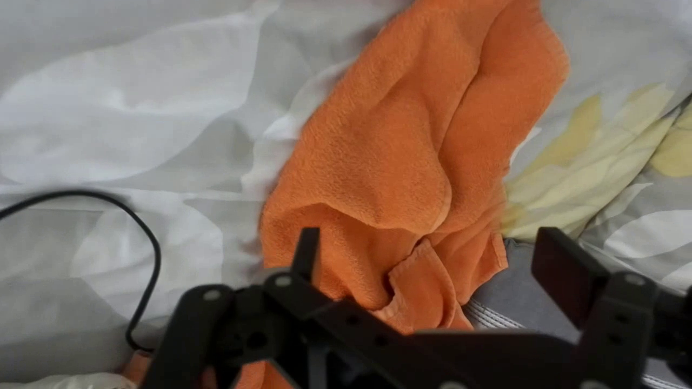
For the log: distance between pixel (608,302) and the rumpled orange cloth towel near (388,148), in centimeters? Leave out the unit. 19.7
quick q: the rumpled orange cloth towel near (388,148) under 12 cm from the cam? No.
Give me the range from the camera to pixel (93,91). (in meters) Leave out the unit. 0.192
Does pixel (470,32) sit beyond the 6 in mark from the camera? Yes.
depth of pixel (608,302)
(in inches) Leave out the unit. 3.8
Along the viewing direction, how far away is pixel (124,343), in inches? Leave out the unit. 11.8
